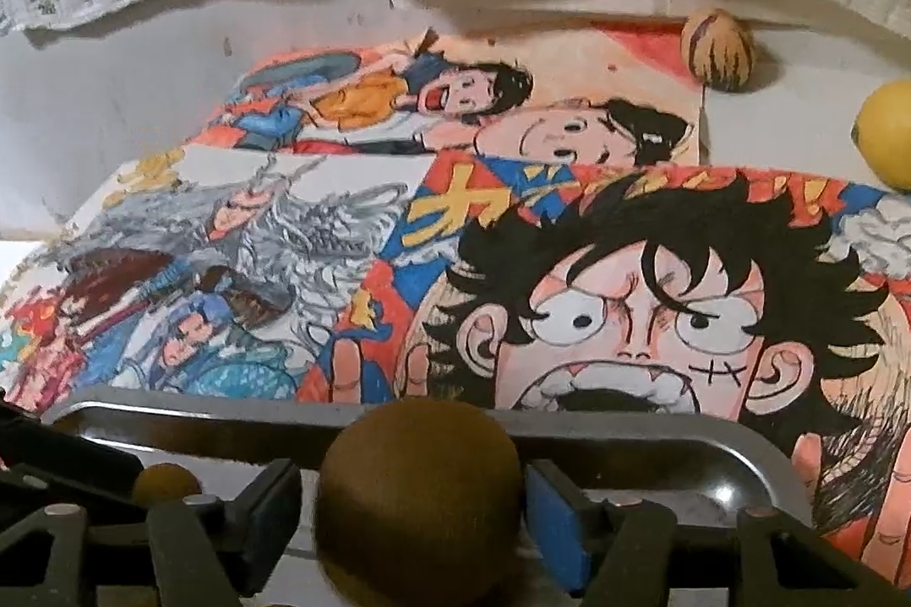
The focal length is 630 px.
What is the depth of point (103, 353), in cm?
29.4
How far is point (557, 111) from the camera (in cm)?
36.1
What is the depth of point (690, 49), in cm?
33.2
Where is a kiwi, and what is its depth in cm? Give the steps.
Pixel: (421, 485)
Edge pixels: (315, 507), (519, 527)
Span in pixels = sqrt((519 - 315)**2 + (527 - 507)**2) = 205 px
True span ~ 4.7 cm
Distance = focal length * true span / span in pixels = 630 * 4.7 / 205 = 14.4 cm
